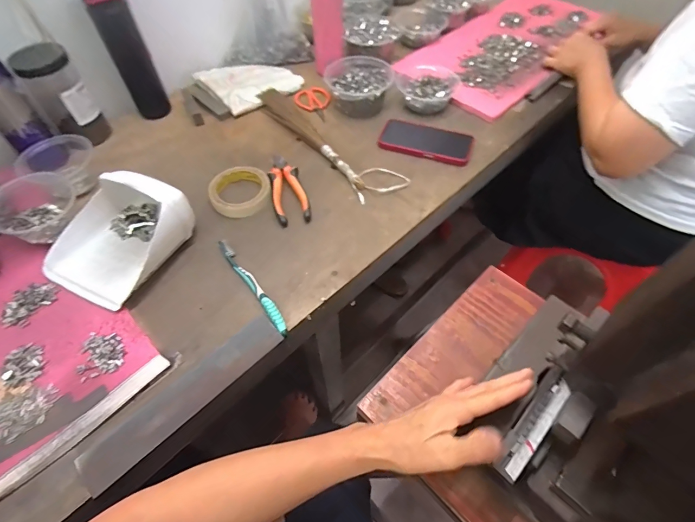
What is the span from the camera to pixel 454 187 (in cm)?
64.2

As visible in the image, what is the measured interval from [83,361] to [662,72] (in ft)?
2.958

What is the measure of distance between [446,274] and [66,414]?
0.992 metres

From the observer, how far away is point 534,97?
768 millimetres

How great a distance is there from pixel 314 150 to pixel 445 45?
44.5 cm

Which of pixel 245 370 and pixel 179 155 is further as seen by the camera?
pixel 179 155

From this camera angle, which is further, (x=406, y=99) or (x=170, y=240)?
(x=406, y=99)

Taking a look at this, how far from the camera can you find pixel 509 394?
1.166ft

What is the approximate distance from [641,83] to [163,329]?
2.648ft

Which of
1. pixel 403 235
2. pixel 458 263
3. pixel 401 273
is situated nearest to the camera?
pixel 403 235

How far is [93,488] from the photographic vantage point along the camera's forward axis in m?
0.386

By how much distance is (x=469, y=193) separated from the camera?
0.678 meters

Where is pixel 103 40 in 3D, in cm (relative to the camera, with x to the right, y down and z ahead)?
(-43.0, -38.8, 66.4)

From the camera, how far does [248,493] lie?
0.325 m

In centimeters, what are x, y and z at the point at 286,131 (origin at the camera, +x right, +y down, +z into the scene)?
(-11.4, -24.3, 70.4)

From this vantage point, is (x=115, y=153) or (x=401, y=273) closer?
(x=115, y=153)

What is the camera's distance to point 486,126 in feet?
2.326

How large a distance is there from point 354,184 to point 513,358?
0.360 m

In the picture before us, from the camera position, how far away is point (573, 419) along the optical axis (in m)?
0.327

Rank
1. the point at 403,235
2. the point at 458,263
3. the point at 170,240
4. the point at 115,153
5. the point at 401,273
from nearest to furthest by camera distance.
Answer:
the point at 170,240 < the point at 403,235 < the point at 115,153 < the point at 458,263 < the point at 401,273

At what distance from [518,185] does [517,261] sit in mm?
354

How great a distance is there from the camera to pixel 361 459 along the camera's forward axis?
0.336 m

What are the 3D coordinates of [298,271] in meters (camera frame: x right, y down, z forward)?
(-0.070, 0.014, 0.544)
